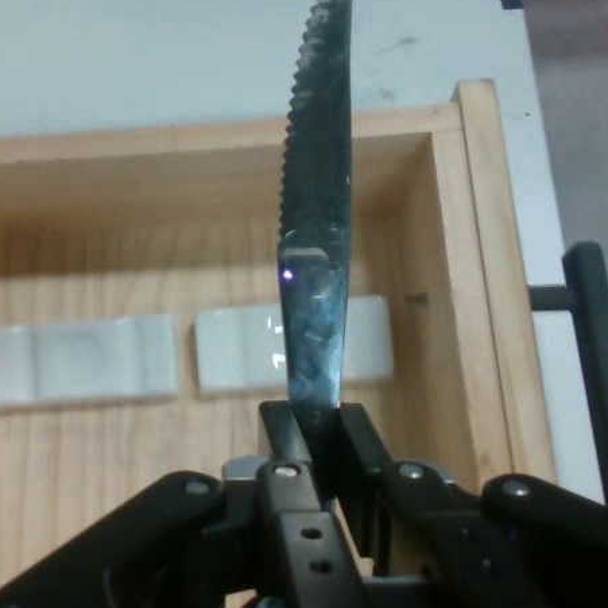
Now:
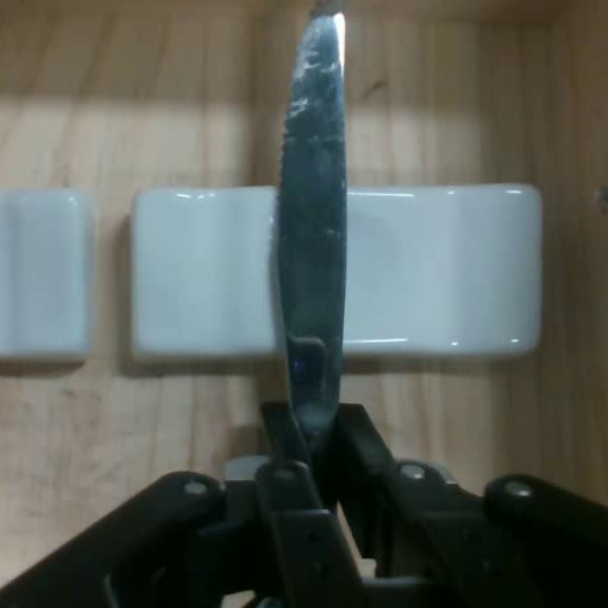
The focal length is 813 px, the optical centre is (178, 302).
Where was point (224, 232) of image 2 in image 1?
[238, 329]
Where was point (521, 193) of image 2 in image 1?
[380, 299]
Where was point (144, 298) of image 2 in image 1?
[203, 363]
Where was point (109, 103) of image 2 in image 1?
[180, 269]
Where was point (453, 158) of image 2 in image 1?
[355, 283]
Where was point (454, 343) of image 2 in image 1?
[355, 374]
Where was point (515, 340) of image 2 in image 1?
[383, 370]
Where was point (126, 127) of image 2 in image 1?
[189, 280]
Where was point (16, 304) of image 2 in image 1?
[143, 370]
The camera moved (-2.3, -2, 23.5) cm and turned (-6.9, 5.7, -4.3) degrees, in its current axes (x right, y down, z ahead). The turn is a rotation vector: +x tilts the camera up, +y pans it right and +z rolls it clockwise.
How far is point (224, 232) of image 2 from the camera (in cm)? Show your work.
Match in image 1: (238, 329)
Lens distortion: small
Corrected for the turn = (238, 329) rotated by (6.9, -5.7, 4.3) degrees = (159, 232)
Shift in x = 159 - 224 = -65 px
Pixels from centre = 159 - 178 = -19 px
Depth = (focal length * move right - pixels from centre * move ahead) / shift = (813 * (-2.3) - (-19) * 23.5) / (-65) = (-1869.9 - (-446.5)) / (-65) = -1423.4 / (-65) = 21.9 cm
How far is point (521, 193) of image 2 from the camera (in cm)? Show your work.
Match in image 1: (380, 299)
Lens distortion: small
Corrected for the turn = (380, 299) rotated by (6.9, -5.7, 4.3) degrees = (300, 214)
Shift in x = 300 - 521 = -221 px
Pixels from centre = 300 - 178 = 122 px
Depth = (focal length * move right - pixels from centre * move ahead) / shift = (813 * (-2.3) - 122 * 23.5) / (-221) = (-1869.9 - 2867) / (-221) = -4736.9 / (-221) = 21.4 cm
